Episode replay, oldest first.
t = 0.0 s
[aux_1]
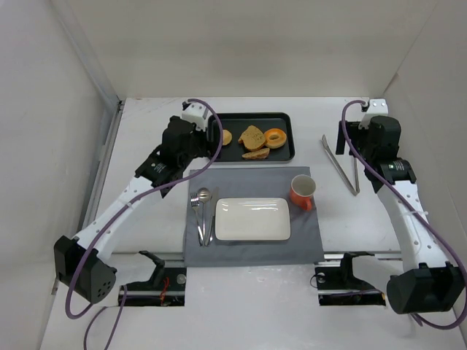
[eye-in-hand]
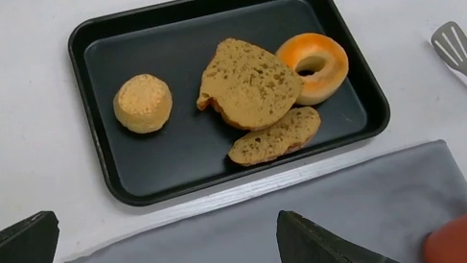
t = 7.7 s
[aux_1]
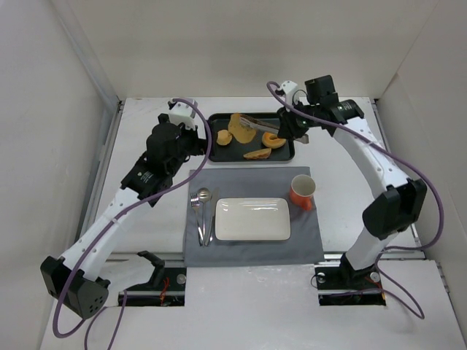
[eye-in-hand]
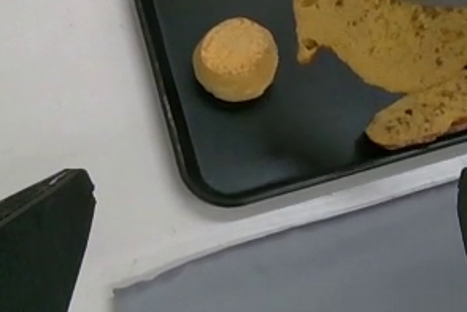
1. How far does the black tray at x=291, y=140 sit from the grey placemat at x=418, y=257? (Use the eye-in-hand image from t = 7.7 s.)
127 millimetres
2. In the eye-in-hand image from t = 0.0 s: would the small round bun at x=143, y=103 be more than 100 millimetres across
no
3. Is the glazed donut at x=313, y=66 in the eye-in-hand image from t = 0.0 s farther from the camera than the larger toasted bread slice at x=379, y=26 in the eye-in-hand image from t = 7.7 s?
yes
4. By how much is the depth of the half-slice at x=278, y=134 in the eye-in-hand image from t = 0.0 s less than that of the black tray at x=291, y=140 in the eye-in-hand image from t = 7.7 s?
71 millimetres
